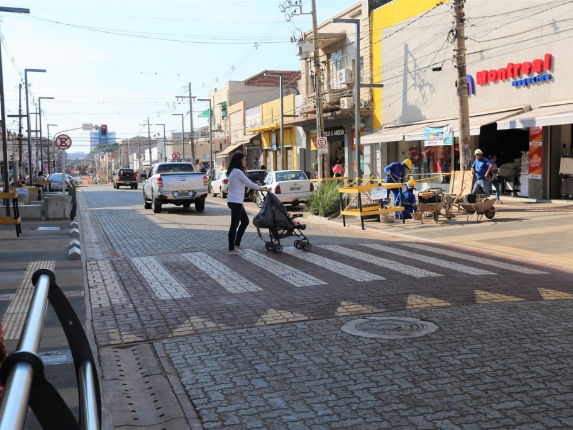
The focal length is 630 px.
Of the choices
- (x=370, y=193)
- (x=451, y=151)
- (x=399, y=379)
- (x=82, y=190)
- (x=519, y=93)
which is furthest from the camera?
(x=82, y=190)

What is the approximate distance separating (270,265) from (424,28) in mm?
19824

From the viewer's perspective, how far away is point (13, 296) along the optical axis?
8291mm

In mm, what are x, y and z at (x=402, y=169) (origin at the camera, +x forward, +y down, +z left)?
(17655, -1267, -3238)

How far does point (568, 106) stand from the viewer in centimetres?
1864

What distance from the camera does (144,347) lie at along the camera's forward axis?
20.4ft

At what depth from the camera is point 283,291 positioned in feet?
27.8

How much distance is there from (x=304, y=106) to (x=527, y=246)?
28.7 m

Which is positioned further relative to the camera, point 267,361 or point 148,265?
point 148,265

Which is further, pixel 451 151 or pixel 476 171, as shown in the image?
pixel 451 151

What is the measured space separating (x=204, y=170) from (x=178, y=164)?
29290 millimetres

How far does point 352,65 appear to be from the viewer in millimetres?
33686

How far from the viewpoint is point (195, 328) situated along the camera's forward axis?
6786mm

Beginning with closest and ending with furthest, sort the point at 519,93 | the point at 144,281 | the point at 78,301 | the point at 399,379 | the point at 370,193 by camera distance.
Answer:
the point at 399,379, the point at 78,301, the point at 144,281, the point at 370,193, the point at 519,93

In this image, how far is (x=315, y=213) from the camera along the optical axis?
2020 cm

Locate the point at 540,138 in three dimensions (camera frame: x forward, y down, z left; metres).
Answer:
(21.09, -2.54, -8.49)

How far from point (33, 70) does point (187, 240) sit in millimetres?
21764

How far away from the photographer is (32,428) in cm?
420

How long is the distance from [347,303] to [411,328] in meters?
1.32

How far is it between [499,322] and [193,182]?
1721 cm

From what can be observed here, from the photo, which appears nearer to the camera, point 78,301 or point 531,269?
point 78,301

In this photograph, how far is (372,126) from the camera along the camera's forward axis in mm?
33060

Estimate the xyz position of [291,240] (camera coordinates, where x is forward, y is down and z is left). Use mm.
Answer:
(13766, 562, -110)
